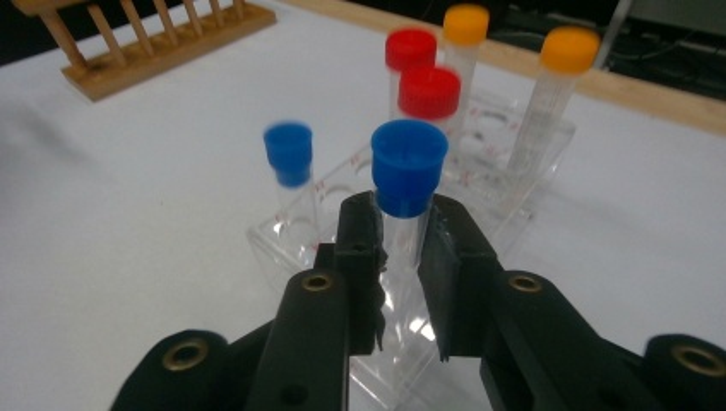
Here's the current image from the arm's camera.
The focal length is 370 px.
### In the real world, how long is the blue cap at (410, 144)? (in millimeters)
Looks like 19 millimeters.

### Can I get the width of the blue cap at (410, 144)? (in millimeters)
About 12 millimeters, judging by the image.

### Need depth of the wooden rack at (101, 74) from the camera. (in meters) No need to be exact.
0.38 meters from the camera.

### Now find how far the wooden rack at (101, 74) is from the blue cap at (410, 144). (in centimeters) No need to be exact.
My estimate is 43 centimeters.

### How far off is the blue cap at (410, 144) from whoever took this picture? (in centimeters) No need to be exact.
It's about 7 centimeters away.

